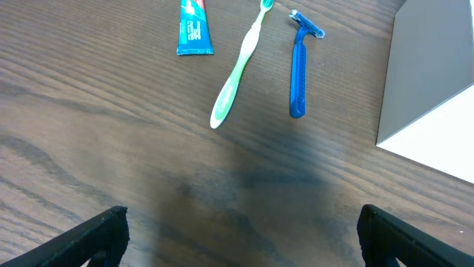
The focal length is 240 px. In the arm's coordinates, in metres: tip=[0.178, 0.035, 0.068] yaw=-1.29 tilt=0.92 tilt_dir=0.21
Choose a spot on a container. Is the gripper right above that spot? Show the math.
Container: pixel (433, 97)
Spot straight below the gripper: (225, 233)
Error right in the picture ≈ 0.126 m
Error up in the picture ≈ 0.077 m
Picture right, in the arm's axes = (cos(yaw), sin(yaw)) = (cos(-1.29), sin(-1.29)) = (0.277, -0.961)
Picture up, in the arm's axes = (-sin(yaw), cos(yaw)) = (0.961, 0.277)
Move = error right × picture right + error up × picture up = 0.126 × (0.277, -0.961) + 0.077 × (0.961, 0.277) = (0.109, -0.100) m
Target = tip + move = (0.178, 0.035) + (0.109, -0.100) = (0.287, -0.065) m
Length of the move = √(0.109² + (-0.100)²) = 0.148 m
Lined up (within 0.02 m)? 0.148 ≥ 0.02, so no
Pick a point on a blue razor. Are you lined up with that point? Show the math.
Blue razor: pixel (298, 70)
Spot straight below the gripper: (225, 233)
Error right in the picture ≈ 0.065 m
Error up in the picture ≈ 0.147 m
Picture right, in the arm's axes = (cos(yaw), sin(yaw)) = (cos(-1.29), sin(-1.29)) = (0.277, -0.961)
Picture up, in the arm's axes = (-sin(yaw), cos(yaw)) = (0.961, 0.277)
Move = error right × picture right + error up × picture up = 0.065 × (0.277, -0.961) + 0.147 × (0.961, 0.277) = (0.159, -0.022) m
Target = tip + move = (0.178, 0.035) + (0.159, -0.022) = (0.337, 0.013) m
Length of the move = √(0.159² + (-0.022)²) = 0.161 m
Lined up (within 0.02 m)? 0.161 ≥ 0.02, so no
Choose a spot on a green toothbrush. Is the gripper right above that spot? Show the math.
Green toothbrush: pixel (241, 67)
Spot straight below the gripper: (225, 233)
Error right in the picture ≈ 0.010 m
Error up in the picture ≈ 0.146 m
Picture right, in the arm's axes = (cos(yaw), sin(yaw)) = (cos(-1.29), sin(-1.29)) = (0.277, -0.961)
Picture up, in the arm's axes = (-sin(yaw), cos(yaw)) = (0.961, 0.277)
Move = error right × picture right + error up × picture up = 0.010 × (0.277, -0.961) + 0.146 × (0.961, 0.277) = (0.143, 0.031) m
Target = tip + move = (0.178, 0.035) + (0.143, 0.031) = (0.321, 0.066) m
Length of the move = √(0.143² + 0.031²) = 0.146 m
Lined up (within 0.02 m)? 0.146 ≥ 0.02, so no
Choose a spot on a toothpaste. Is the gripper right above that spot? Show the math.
Toothpaste: pixel (194, 30)
Spot straight below the gripper: (225, 233)
Error right in the picture ≈ -0.038 m
Error up in the picture ≈ 0.185 m
Picture right, in the arm's axes = (cos(yaw), sin(yaw)) = (cos(-1.29), sin(-1.29)) = (0.277, -0.961)
Picture up, in the arm's axes = (-sin(yaw), cos(yaw)) = (0.961, 0.277)
Move = error right × picture right + error up × picture up = -0.038 × (0.277, -0.961) + 0.185 × (0.961, 0.277) = (0.167, 0.088) m
Target = tip + move = (0.178, 0.035) + (0.167, 0.088) = (0.345, 0.123) m
Length of the move = √(0.167² + 0.088²) = 0.189 m
Lined up (within 0.02 m)? 0.189 ≥ 0.02, so no
